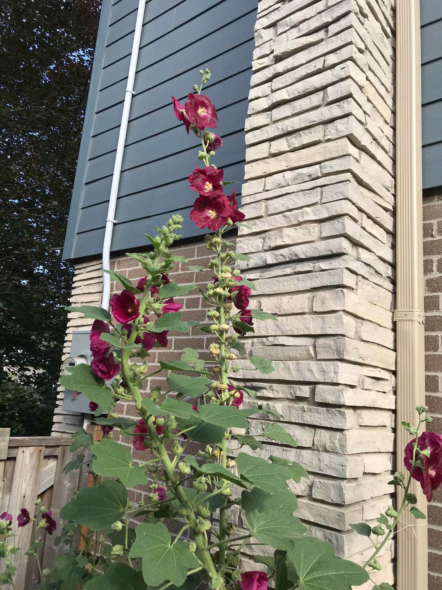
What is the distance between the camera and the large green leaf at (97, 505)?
I'd say 1.20 m.

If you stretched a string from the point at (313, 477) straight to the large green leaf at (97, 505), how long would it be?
roughly 0.70 m

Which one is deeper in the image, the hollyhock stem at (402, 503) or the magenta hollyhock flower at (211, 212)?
It's the magenta hollyhock flower.

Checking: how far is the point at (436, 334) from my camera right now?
I'd say 2.06 m.

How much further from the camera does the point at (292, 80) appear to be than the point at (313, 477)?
The point at (292, 80) is farther by 0.40 m.

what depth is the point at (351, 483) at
Approximately 1.66 m.

